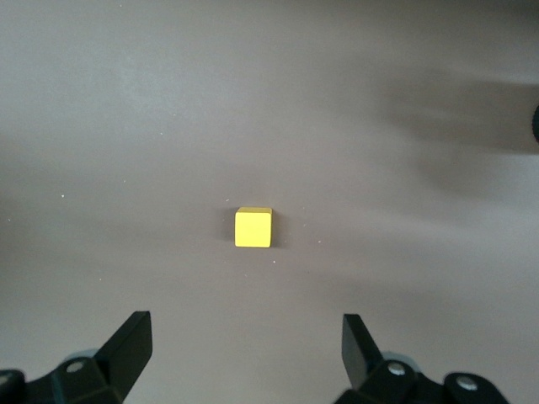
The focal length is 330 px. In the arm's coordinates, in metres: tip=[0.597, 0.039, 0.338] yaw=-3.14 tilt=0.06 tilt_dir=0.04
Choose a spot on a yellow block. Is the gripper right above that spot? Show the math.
Yellow block: at (253, 220)
Spot straight below the gripper: (276, 215)
Error right in the picture ≈ -0.029 m
Error up in the picture ≈ 0.001 m
Picture right, in the arm's axes = (cos(yaw), sin(yaw)) = (cos(-3.14), sin(-3.14)) = (-1.000, -0.002)
Picture up, in the arm's axes = (-sin(yaw), cos(yaw)) = (0.002, -1.000)
Move = error right · picture right + error up · picture up = -0.029 · (-1.000, -0.002) + 0.001 · (0.002, -1.000) = (0.029, -0.001) m
Goal = tip + move = (0.597, 0.039) + (0.029, -0.001) = (0.626, 0.038) m
Distance to move = √(0.029² + (-0.001)²) = 0.029 m
Lined up (within 0.02 m)? 0.029 ≥ 0.02, so no
